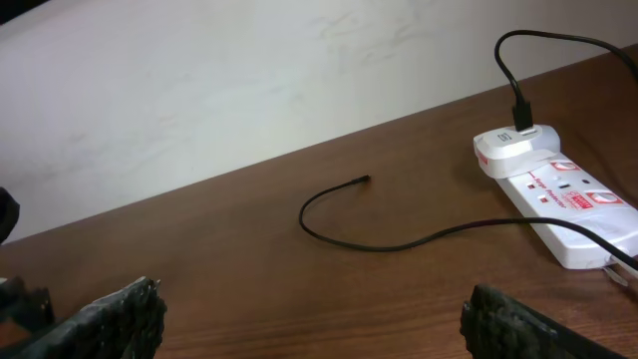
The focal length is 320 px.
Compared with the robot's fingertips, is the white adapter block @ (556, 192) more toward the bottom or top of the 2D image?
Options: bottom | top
top
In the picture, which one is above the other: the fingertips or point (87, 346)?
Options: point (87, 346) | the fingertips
the fingertips
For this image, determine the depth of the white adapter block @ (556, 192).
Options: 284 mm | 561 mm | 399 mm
284 mm
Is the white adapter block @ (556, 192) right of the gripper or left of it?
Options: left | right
right
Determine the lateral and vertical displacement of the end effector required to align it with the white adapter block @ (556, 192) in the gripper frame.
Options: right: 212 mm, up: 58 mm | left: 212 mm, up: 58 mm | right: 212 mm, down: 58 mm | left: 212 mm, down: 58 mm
right: 212 mm, down: 58 mm
